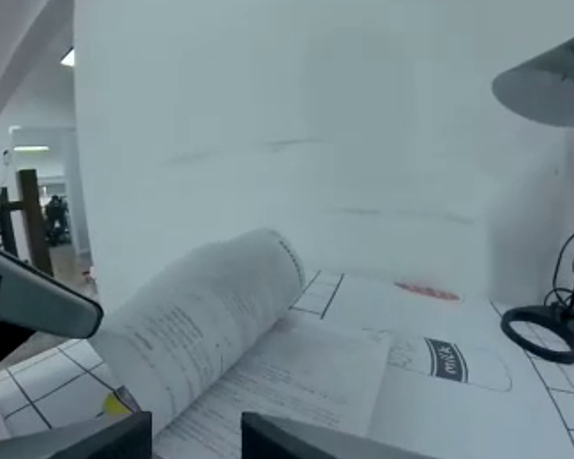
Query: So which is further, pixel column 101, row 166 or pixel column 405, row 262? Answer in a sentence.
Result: Comparing pixel column 101, row 166 with pixel column 405, row 262, the object at greater depth is pixel column 101, row 166.
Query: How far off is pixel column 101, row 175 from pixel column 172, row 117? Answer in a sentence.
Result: A straight line from pixel column 172, row 117 to pixel column 101, row 175 would be 48 centimeters long.
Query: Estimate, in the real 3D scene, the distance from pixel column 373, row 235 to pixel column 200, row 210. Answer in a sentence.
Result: As the crow flies, pixel column 373, row 235 to pixel column 200, row 210 is 48 centimeters.
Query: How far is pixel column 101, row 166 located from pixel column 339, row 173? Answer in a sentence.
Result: Pixel column 339, row 173 lies at a distance from pixel column 101, row 166 of about 95 centimeters.
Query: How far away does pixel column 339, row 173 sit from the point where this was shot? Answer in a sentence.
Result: The camera sees pixel column 339, row 173 at a depth of 62 centimeters.
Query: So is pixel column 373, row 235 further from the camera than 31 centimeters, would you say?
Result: yes
